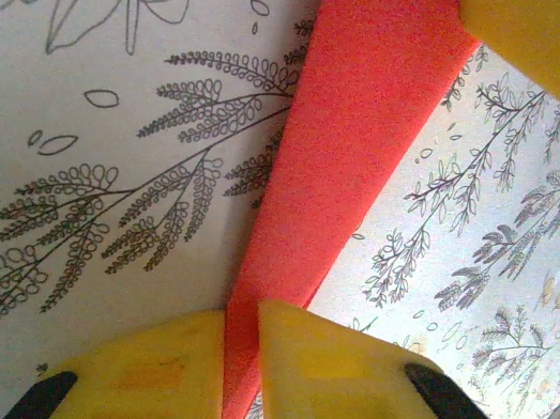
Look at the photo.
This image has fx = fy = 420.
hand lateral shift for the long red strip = Right 3.0 cm.
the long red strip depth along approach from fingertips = 1.5 cm.
